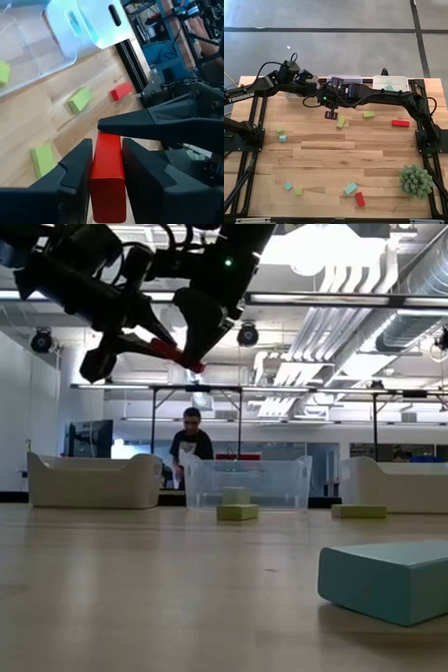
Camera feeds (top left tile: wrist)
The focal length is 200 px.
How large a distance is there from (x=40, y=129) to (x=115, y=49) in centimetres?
37.1

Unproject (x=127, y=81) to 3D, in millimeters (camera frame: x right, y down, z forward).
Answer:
(46, -90, 611)

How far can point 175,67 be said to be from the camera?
5.043ft

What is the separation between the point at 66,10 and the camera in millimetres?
366

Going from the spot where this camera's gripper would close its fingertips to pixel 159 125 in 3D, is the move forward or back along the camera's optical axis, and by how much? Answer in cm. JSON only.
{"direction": "forward", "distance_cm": 2.7}

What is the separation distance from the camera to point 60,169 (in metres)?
0.068

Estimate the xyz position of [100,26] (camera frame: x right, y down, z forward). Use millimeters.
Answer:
(-31, -222, 525)

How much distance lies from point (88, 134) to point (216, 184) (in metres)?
0.291

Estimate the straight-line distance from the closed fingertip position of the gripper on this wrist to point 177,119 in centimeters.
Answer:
5.6

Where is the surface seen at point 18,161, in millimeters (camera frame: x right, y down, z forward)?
(-135, 71, 277)

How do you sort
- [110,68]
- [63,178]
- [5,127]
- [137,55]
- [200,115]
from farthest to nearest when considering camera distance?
[137,55], [110,68], [5,127], [200,115], [63,178]

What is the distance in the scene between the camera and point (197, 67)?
1.474m

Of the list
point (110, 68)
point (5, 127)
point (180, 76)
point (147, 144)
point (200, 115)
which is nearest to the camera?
point (200, 115)

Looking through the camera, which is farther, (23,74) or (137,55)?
(137,55)

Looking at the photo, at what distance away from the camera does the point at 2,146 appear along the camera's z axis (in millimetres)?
263

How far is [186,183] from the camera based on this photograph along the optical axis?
65mm

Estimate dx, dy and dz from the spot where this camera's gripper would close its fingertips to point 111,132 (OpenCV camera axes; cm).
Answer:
(0.1, -0.7, 2.4)

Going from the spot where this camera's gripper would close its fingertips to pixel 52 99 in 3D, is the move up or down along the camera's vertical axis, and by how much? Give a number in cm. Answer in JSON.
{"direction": "up", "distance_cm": 4.2}

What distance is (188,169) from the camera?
15.6 centimetres

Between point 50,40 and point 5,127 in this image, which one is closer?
point 5,127

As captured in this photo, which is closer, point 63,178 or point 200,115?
point 63,178

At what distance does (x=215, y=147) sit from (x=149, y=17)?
3.089 m

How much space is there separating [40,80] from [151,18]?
2.856m

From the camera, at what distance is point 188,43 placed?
1.480m

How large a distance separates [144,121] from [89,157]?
0.062 metres

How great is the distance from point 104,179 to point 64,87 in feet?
1.095

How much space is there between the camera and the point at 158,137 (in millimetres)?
140
